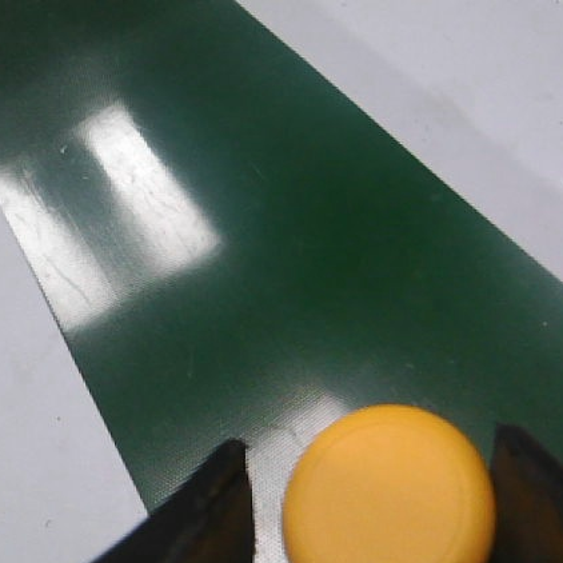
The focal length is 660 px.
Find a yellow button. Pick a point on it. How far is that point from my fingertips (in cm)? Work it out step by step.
Where the fingertips would meet: at (381, 485), depth ≈ 11.7 cm
Yellow button: at (390, 506), depth ≈ 11.3 cm
Ahead = object depth - fingertip depth = 11.3 - 11.7 = -0.4 cm
Right of the fingertips ≈ 0.1 cm
Down from the fingertips ≈ 0.3 cm
Straight-line distance = √(ahead² + right² + down²) = √((-0.4)² + 0.1² + 0.3²) = 0.5 cm
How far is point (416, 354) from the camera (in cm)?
21.3
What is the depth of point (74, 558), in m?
0.269
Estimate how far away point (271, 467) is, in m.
0.200
